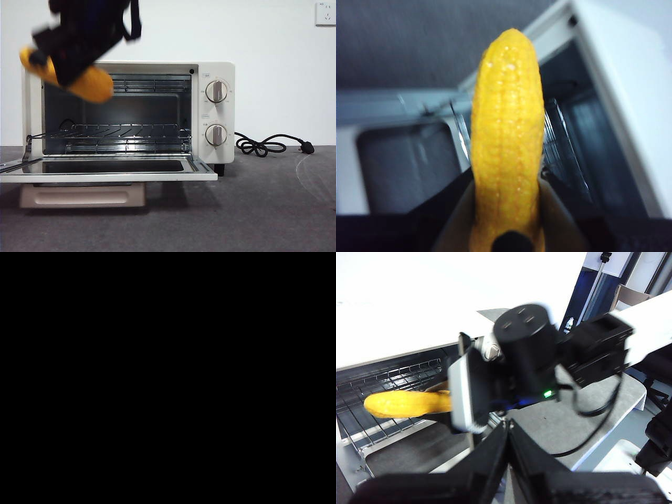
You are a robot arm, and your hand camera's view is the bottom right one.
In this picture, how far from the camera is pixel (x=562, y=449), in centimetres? 55.4 centimetres
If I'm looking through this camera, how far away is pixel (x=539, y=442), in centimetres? 55.4 centimetres
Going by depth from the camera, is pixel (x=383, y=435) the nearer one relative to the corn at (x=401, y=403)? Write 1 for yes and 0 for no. 0
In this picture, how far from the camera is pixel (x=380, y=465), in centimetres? 42.2 centimetres
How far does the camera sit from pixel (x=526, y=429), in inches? 22.7 inches
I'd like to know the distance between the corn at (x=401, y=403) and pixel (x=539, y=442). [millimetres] 410 millimetres
